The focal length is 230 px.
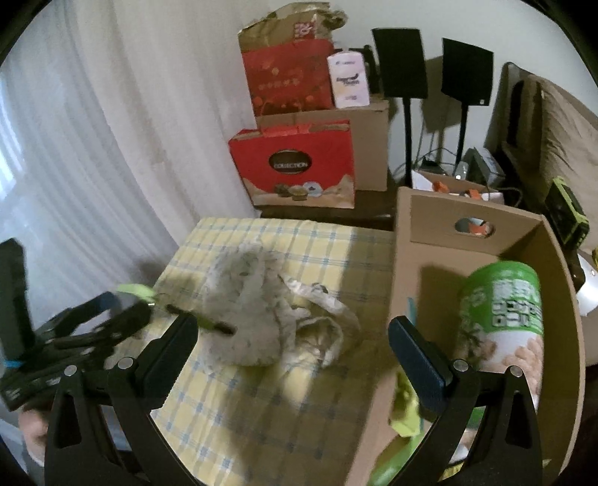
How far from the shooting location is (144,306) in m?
0.144

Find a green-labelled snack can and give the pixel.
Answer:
[501, 317]

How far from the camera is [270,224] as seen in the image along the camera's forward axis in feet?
1.272

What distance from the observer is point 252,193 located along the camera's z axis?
695 millimetres

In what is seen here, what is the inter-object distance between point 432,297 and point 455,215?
0.351 feet

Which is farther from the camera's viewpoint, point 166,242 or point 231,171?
point 231,171

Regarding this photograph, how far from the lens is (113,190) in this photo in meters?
0.318

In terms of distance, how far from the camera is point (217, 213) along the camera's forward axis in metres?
0.524

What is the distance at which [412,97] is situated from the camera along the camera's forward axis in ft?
1.626

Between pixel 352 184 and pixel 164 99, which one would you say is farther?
pixel 352 184

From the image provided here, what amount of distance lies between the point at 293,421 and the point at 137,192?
43.5cm

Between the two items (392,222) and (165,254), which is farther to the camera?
(392,222)

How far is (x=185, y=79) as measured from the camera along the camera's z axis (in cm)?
32.5

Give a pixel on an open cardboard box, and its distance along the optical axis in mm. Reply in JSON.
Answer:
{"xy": [418, 232], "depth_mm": 281}

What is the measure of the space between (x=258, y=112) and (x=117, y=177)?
1.438ft

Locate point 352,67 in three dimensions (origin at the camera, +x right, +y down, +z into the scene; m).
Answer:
(0.152, -0.466, 0.445)

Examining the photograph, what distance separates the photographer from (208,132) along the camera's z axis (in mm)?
425

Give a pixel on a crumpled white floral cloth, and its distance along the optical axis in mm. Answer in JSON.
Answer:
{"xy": [262, 317], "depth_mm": 255}

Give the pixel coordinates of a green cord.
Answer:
[209,322]

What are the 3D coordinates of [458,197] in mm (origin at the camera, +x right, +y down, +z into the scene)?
(201, -61, 222)
